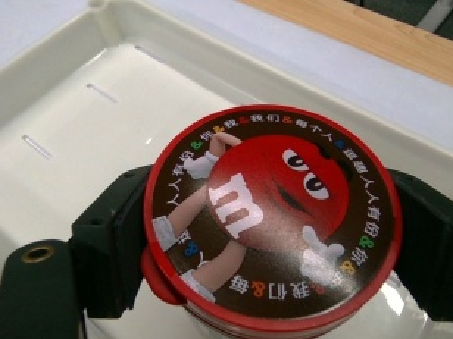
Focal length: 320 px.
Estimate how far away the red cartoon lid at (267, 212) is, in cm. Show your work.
Physical span ≈ 6.4 cm
Opposite edges: (201, 120), (343, 318)
Span in pixels = sqrt((343 - 201)^2 + (318 - 120)^2) = 244 px
Depth = focal length * physical span / span in pixels = 320 * 6.4 / 244 = 8.4 cm
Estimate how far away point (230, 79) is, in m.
0.246
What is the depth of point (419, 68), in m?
0.287
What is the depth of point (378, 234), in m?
0.078
